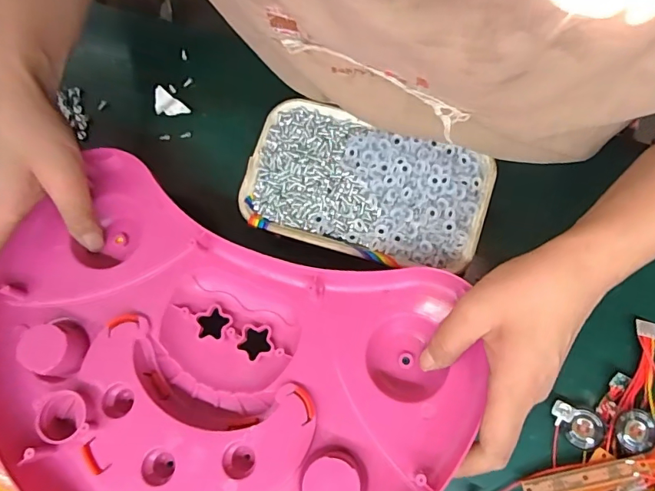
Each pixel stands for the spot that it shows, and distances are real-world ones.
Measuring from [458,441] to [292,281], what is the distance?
0.148 metres

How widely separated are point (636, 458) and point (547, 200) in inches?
7.68

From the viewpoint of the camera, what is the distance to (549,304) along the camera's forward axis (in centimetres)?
23.7

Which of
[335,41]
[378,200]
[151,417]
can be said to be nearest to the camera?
[335,41]

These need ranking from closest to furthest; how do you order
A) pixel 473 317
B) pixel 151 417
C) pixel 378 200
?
pixel 473 317, pixel 151 417, pixel 378 200

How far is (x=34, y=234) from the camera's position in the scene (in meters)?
0.337

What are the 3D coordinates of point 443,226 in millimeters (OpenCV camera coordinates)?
(84, -13, 318)

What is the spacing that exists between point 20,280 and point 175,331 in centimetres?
11.9

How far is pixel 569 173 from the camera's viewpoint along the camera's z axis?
1.149 ft

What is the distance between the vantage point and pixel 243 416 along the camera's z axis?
303mm

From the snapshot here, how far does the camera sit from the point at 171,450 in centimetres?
28.0

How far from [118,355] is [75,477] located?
7.8 cm

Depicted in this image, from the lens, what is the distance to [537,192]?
14.26 inches

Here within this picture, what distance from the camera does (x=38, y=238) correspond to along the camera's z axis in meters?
0.339

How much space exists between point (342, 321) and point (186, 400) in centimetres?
12.2

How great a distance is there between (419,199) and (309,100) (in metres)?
0.116

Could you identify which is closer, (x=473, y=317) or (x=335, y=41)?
(x=335, y=41)

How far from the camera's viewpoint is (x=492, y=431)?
0.238 meters

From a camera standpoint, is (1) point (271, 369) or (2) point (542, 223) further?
(2) point (542, 223)

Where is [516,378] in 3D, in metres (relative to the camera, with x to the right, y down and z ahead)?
(0.104, 0.073, 0.236)

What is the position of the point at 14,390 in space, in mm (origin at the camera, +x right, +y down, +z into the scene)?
(-207, 98, 311)

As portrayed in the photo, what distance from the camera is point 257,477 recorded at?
268 millimetres

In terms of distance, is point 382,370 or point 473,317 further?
point 382,370
